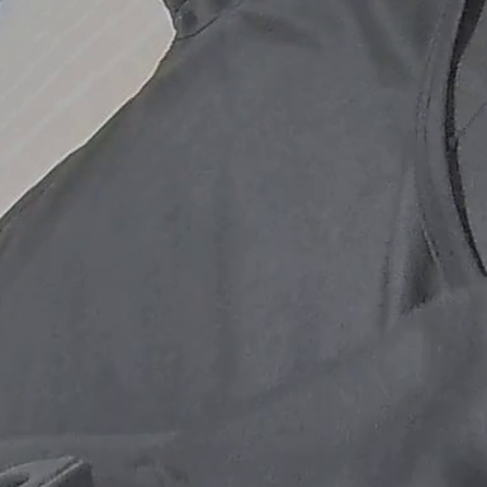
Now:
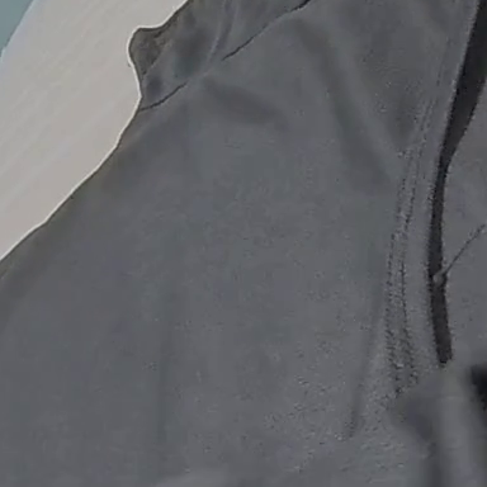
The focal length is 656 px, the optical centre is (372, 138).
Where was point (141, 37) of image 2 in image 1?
out of view
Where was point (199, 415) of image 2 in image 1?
[258, 267]
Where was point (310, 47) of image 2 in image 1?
out of view
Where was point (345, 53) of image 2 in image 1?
out of view
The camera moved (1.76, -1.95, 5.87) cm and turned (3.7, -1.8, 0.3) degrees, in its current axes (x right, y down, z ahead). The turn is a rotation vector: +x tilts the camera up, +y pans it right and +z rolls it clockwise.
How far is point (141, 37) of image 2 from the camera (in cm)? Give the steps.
In image 1: out of view, so can't triangulate
Depth by eye ≈ 40.1 cm
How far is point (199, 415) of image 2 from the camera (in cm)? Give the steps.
In image 1: (258, 267)
Lens distortion: too large to triangulate
Depth by eye ≈ 19.3 cm
